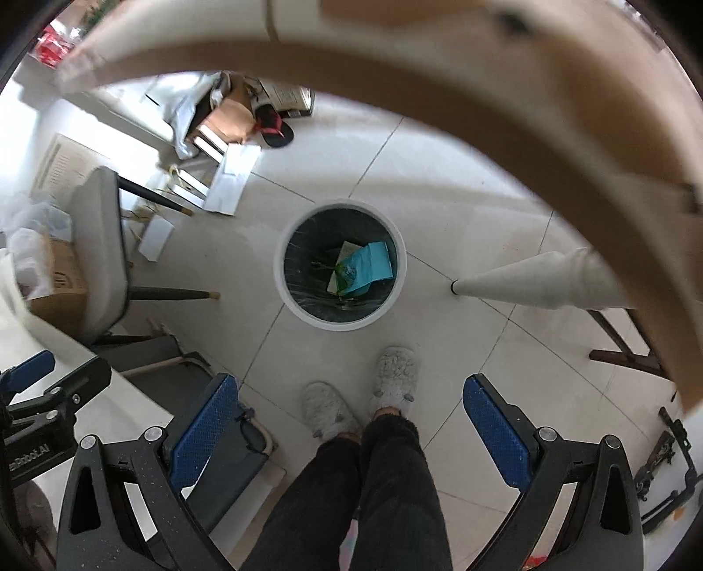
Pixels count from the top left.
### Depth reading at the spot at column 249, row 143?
About 81.3 centimetres

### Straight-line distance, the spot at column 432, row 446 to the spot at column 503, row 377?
About 30.9 centimetres

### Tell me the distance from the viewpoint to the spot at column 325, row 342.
About 77.1 centimetres

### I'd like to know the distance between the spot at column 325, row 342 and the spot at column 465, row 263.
About 46.5 centimetres

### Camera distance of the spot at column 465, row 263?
About 73.3 centimetres

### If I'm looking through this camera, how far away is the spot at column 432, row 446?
About 73.0 centimetres

